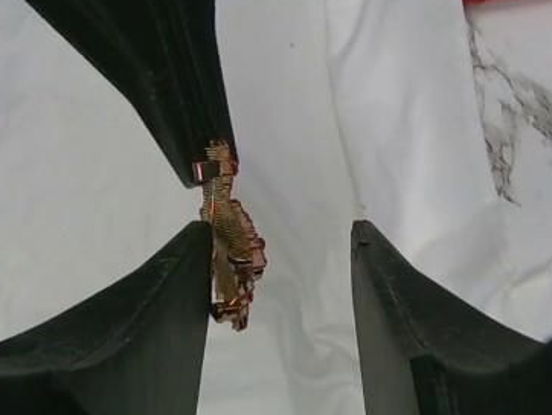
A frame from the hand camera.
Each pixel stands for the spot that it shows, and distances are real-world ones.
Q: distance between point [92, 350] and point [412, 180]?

344 millimeters

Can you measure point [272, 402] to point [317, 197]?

136 millimeters

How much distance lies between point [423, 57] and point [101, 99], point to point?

242 millimeters

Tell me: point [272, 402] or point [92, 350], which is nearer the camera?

Point [92, 350]

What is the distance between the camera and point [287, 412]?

395 millimeters

